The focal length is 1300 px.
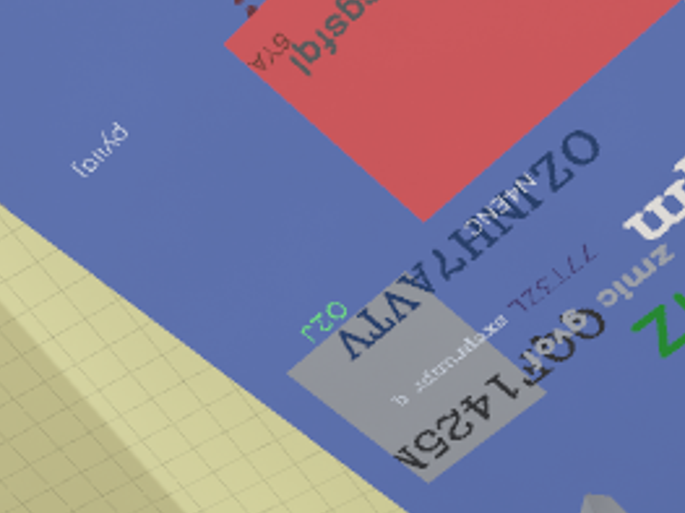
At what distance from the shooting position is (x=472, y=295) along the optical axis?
0.254m

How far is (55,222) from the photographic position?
235mm

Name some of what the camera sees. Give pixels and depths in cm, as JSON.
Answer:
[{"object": "book", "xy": [545, 95], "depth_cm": 23.5}]

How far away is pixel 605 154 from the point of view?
0.796 feet

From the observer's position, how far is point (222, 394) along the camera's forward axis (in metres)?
0.294

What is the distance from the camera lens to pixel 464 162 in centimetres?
24.0
